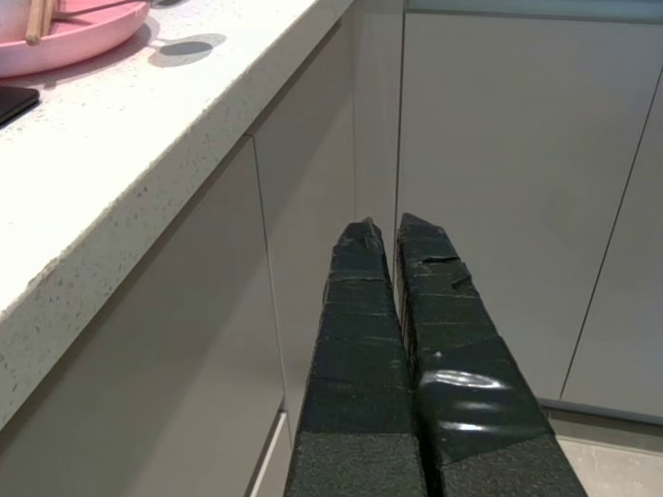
The spot at pixel (x=660, y=239) — depth in millimetres?
842 mm.
The spot at pixel (x=590, y=356) — depth in millimetres?
1001 mm.
The spot at pixel (x=209, y=437) — depth in millimetres?
472 mm.
The spot at pixel (x=161, y=455) — depth in millimetres?
387 mm.
